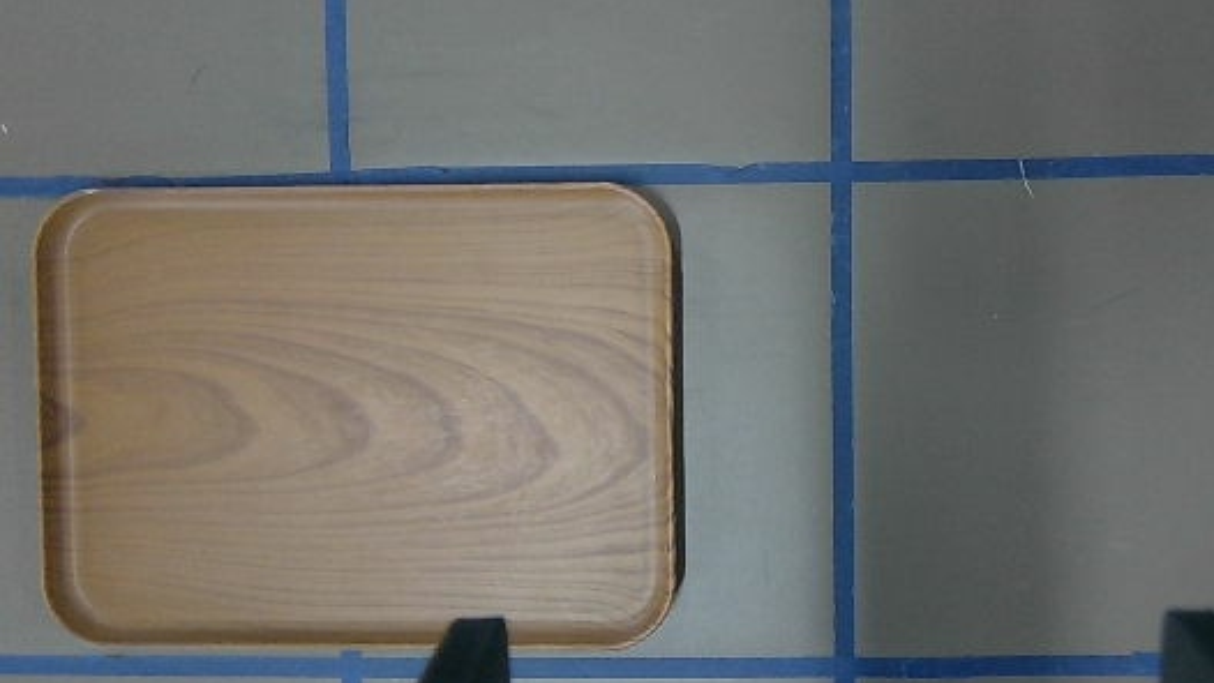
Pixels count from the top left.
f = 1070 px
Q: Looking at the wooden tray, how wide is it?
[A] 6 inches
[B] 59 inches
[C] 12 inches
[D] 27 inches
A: [C] 12 inches
